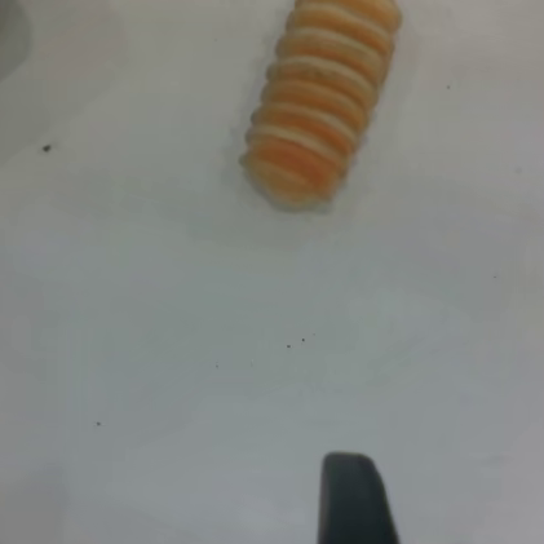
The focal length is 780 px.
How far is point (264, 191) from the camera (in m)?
0.460
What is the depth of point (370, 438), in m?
0.412
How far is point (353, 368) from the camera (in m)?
0.423
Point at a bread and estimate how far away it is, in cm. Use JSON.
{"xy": [324, 78], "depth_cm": 42.9}
